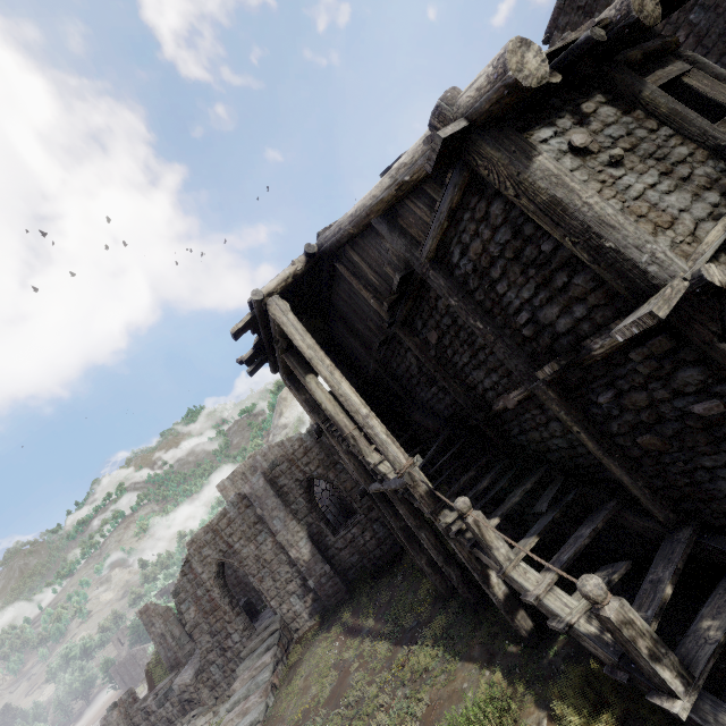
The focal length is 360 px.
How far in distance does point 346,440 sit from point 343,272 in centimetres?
457

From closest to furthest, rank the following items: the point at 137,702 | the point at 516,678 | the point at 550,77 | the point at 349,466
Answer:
the point at 550,77 → the point at 516,678 → the point at 349,466 → the point at 137,702

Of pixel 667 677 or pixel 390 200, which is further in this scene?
pixel 390 200

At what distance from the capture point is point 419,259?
658 centimetres

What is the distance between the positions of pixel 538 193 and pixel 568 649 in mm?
7215

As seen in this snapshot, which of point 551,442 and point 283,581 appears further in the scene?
point 283,581

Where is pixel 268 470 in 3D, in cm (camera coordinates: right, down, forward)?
(-500, 566, 1917)

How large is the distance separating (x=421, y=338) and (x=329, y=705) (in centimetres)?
1253

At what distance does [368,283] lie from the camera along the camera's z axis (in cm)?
891

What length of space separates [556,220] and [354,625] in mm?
16815

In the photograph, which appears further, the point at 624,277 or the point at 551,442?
the point at 551,442

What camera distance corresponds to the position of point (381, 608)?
1447 centimetres

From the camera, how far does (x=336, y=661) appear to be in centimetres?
1385

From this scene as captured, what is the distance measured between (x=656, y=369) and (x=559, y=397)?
60.2 inches

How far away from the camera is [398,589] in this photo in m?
14.4

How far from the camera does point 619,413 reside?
5000 millimetres

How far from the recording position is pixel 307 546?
1798 centimetres

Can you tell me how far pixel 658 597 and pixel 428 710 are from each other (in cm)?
551

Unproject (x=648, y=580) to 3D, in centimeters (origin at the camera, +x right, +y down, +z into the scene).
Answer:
(392, 299, 499)

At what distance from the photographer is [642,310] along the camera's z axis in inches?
140

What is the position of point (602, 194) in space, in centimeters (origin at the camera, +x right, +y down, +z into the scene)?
(273, -192, 413)

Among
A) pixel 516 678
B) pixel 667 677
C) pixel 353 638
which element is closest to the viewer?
pixel 667 677

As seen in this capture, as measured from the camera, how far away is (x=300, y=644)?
56.3ft
